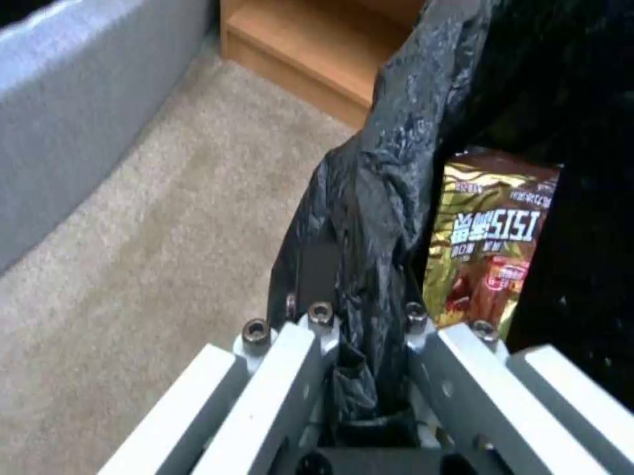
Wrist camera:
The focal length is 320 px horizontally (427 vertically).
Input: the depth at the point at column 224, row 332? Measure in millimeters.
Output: About 430mm.
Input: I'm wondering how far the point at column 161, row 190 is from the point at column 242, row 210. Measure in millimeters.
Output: About 128mm.
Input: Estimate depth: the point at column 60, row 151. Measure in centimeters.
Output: About 39.7cm.
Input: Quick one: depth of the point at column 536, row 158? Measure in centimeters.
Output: About 18.4cm.
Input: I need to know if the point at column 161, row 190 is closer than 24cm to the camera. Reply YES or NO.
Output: NO.
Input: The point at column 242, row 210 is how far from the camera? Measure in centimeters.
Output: About 52.6cm.
